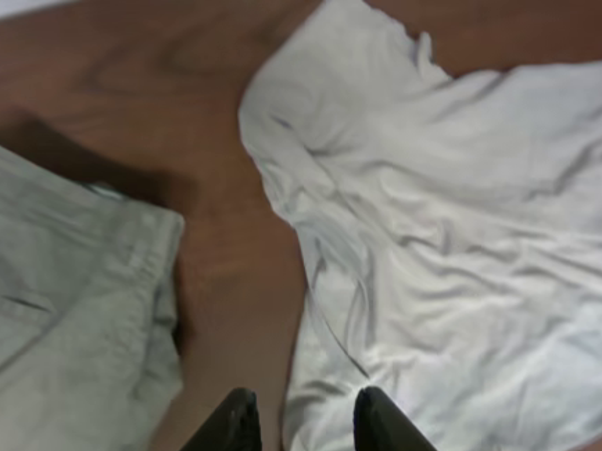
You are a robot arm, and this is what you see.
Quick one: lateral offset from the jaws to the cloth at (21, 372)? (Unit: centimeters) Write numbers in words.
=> left: twenty-one centimetres
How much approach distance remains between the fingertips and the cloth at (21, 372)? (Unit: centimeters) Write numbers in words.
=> eighteen centimetres
